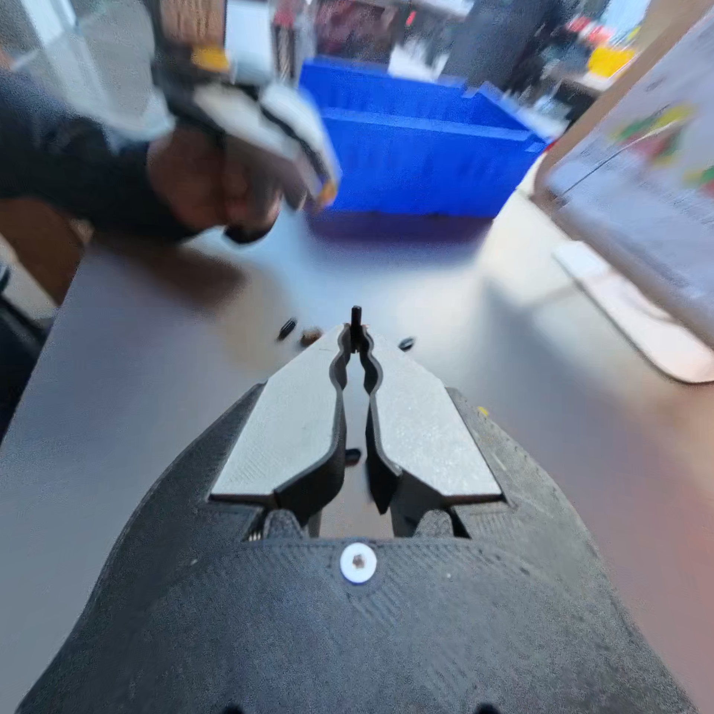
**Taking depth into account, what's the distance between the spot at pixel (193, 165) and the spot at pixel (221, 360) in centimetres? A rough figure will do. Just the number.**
15

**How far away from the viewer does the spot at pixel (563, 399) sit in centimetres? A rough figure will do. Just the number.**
26

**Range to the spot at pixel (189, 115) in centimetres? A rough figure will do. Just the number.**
17

